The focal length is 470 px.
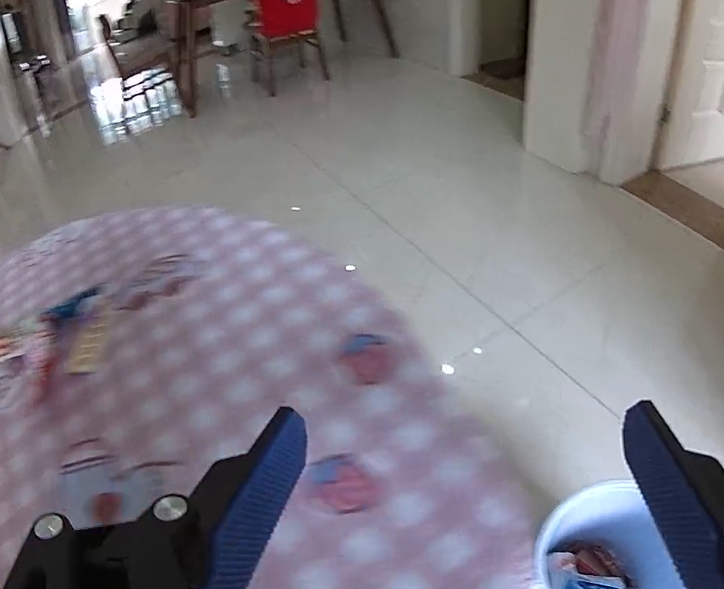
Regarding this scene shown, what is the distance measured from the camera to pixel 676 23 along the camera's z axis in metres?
1.124

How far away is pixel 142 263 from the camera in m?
0.299

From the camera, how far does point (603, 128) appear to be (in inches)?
54.61

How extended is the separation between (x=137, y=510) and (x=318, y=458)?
8.7 centimetres

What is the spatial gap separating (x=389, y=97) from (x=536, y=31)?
1.001 metres

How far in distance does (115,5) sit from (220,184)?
4031 millimetres

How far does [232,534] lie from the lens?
0.077 metres

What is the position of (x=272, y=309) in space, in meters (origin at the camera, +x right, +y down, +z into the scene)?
(-0.048, 0.008, 0.251)

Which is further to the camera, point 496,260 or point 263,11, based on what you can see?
point 263,11

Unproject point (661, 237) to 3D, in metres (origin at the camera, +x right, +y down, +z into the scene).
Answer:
(0.921, -0.179, 1.249)

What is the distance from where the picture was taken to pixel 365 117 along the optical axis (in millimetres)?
2109

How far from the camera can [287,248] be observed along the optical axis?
28.7 centimetres

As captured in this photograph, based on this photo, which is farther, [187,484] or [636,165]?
[636,165]

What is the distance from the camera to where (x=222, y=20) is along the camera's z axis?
11.195 ft

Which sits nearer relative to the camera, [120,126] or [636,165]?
[636,165]

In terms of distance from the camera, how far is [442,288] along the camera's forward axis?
1.216m

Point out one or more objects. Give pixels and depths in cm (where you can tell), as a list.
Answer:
- white bin (555, 541)
- pink checked tablecloth (275, 587): 14.8 cm

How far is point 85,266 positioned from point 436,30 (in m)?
2.623
